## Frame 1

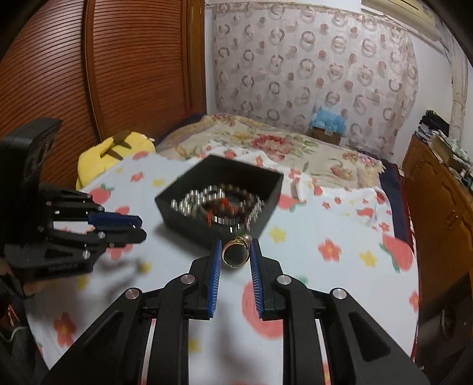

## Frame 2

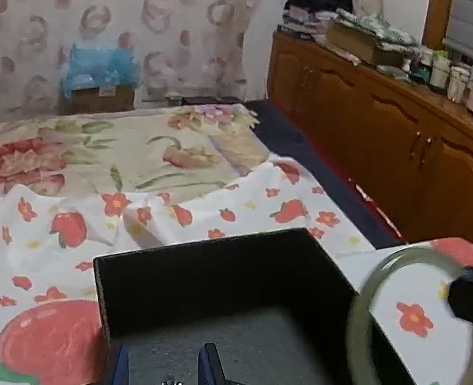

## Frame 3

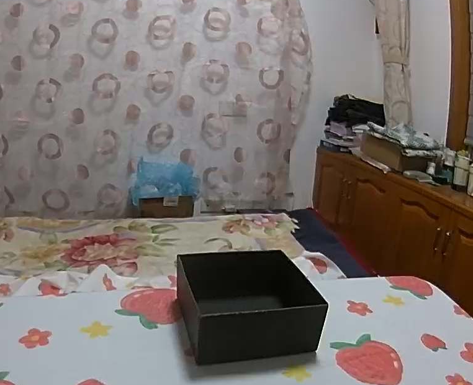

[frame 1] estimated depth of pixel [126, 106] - 0.77 metres
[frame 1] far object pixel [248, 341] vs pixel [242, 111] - pixel [242, 111]
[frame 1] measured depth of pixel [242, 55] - 1.57 metres
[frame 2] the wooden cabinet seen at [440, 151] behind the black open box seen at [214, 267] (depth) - 1.04 metres
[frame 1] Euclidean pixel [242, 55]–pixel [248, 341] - 2.27 metres
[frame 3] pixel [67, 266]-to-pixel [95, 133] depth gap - 0.95 metres
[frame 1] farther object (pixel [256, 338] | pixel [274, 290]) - pixel [256, 338]
